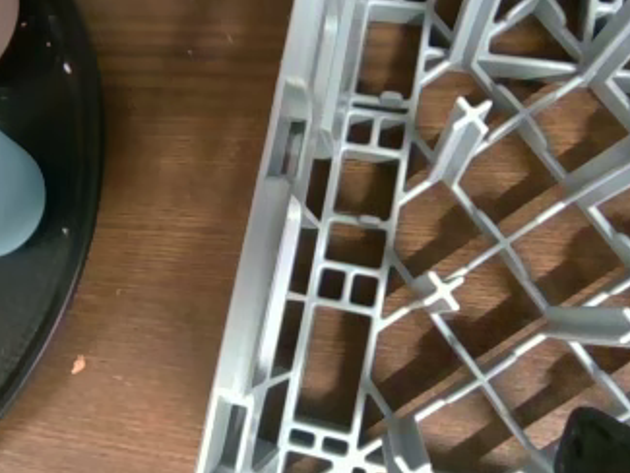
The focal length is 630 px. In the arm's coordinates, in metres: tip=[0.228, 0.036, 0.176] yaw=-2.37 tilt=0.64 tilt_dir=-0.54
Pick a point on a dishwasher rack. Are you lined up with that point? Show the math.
Dishwasher rack: at (563, 152)
Where the gripper would land if lowered straight down: (326, 365)
Offset right in the picture ~ 0.103 m
Offset up in the picture ~ 0.090 m
Picture right, in the arm's axes = (cos(yaw), sin(yaw)) = (cos(-2.37), sin(-2.37)) = (-0.717, -0.697)
Picture up, in the arm's axes = (-sin(yaw), cos(yaw)) = (0.697, -0.717)
Move = offset right * picture right + offset up * picture up = 0.103 * (-0.717, -0.697) + 0.090 * (0.697, -0.717) = (-0.011, -0.136) m
Goal = tip + move = (0.228, 0.036) + (-0.011, -0.136) = (0.217, -0.100) m
Length of the move = sqrt((-0.011)**2 + (-0.136)**2) = 0.136 m
Lined up (within 0.02 m)? 0.136 >= 0.02, so no
